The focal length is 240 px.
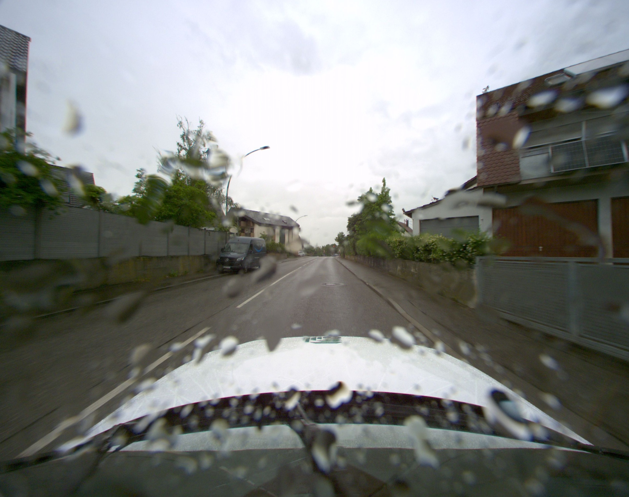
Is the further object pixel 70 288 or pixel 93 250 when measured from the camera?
pixel 93 250

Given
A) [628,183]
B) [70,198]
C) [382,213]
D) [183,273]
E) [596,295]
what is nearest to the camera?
[596,295]

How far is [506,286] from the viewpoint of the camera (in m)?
4.76

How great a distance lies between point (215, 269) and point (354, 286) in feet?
40.5

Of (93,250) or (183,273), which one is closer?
(93,250)

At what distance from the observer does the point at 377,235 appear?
14686 mm

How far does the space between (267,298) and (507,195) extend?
11469mm

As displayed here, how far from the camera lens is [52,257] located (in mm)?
7465

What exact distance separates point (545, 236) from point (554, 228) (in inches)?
16.5

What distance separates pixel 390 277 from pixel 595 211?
8288 millimetres

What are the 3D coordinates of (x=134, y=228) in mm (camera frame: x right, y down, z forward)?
(-8336, -816, 10608)

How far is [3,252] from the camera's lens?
636 centimetres

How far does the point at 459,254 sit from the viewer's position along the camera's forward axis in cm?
618

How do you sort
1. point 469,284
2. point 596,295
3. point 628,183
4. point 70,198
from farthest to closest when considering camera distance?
point 628,183 > point 70,198 > point 469,284 > point 596,295

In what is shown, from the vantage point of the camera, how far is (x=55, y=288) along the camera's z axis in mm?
7421

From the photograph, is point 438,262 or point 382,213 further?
point 382,213

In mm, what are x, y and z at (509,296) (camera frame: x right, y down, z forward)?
(3807, 964, 4687)

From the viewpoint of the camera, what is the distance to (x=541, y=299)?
4.03m

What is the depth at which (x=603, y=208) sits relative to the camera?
29.8 feet

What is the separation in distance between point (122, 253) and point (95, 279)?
1.61m

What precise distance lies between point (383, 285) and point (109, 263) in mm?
10661

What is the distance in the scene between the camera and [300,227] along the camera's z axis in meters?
67.3

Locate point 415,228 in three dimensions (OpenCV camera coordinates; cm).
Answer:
(540, -101, 1313)
